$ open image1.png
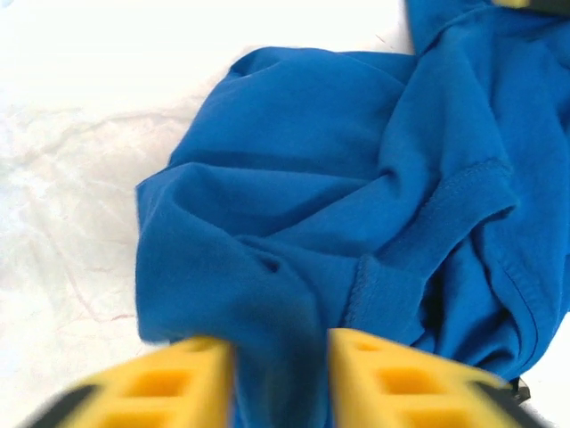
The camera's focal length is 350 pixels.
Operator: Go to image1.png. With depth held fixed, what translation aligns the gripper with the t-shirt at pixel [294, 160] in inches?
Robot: Right: 0.3 inches, up: 0.5 inches.
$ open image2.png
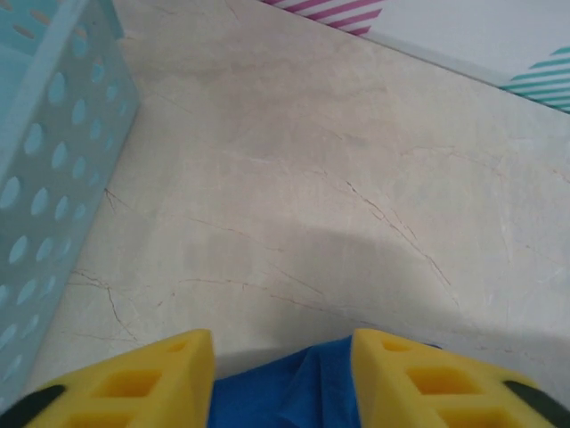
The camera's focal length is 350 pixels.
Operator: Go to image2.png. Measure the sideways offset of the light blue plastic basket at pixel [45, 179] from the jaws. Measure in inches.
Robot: Left: 2.7 inches.
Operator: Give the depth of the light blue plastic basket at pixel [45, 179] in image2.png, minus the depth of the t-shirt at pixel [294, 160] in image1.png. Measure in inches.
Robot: -3.8 inches.
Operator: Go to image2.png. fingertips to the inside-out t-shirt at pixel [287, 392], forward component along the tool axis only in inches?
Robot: 1.2 inches.
